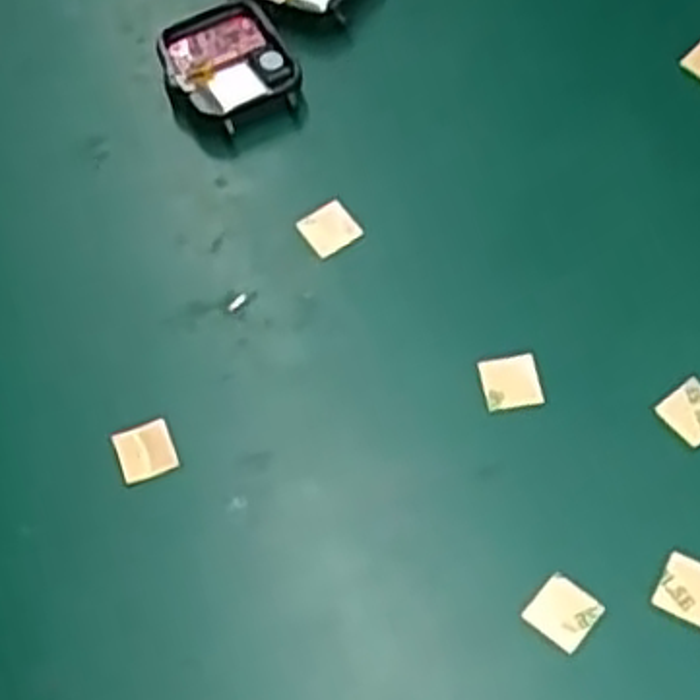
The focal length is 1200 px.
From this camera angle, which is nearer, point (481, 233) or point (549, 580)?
point (549, 580)

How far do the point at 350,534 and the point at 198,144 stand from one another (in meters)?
0.138

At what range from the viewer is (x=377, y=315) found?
1.140ft

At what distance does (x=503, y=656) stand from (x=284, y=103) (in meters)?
0.183

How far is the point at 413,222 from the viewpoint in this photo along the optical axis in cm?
36.3

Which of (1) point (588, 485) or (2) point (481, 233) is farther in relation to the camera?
(2) point (481, 233)

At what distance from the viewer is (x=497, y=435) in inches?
12.96

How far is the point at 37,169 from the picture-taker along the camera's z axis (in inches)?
15.38

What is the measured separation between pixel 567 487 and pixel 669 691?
57 mm

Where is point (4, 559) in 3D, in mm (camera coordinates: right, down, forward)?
(-93, 57, 323)

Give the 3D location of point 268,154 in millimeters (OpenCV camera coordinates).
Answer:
(-26, -62, 378)

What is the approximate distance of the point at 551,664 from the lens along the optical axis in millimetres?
302

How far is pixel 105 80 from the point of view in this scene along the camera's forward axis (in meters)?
0.387

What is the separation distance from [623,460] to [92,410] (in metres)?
0.150

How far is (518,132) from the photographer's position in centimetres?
38.3

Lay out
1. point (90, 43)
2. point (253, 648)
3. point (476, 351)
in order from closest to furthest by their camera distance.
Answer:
point (253, 648), point (476, 351), point (90, 43)

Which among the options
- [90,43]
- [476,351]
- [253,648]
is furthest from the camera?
[90,43]

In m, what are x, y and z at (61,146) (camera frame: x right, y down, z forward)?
(-0.094, -0.066, 0.386)

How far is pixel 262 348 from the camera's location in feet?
1.139

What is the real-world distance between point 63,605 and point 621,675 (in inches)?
5.70

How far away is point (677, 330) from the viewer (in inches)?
13.40

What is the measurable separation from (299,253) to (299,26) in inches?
3.36
